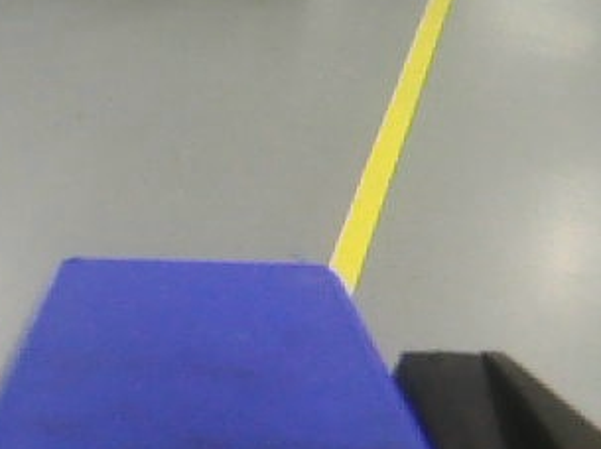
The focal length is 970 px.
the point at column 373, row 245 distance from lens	1.79m
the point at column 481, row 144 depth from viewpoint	2.09m
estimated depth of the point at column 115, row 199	1.80m
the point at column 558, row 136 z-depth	2.14m
